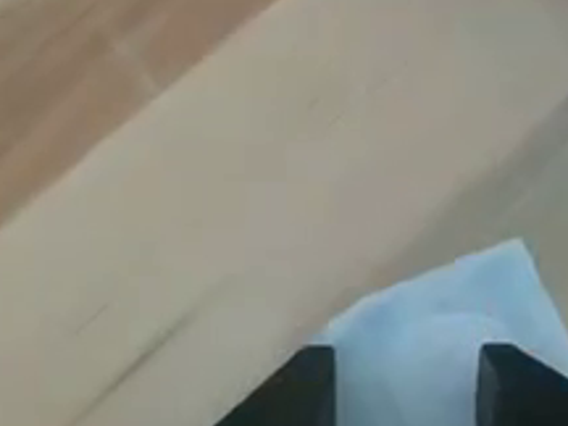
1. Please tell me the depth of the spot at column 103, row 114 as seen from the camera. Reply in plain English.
The spot at column 103, row 114 is at a depth of 0.128 m.
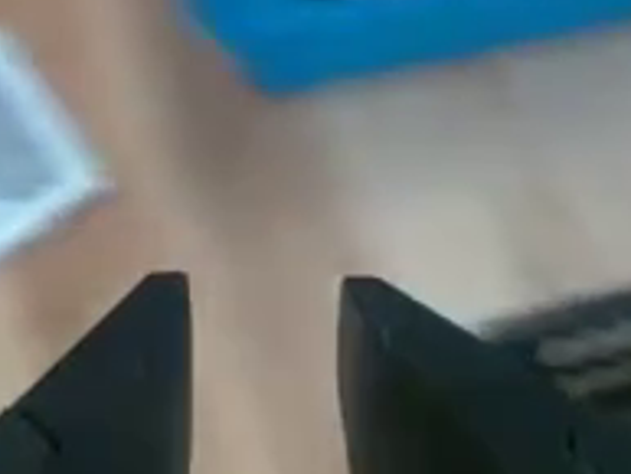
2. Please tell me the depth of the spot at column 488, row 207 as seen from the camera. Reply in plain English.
The spot at column 488, row 207 is at a depth of 0.267 m.
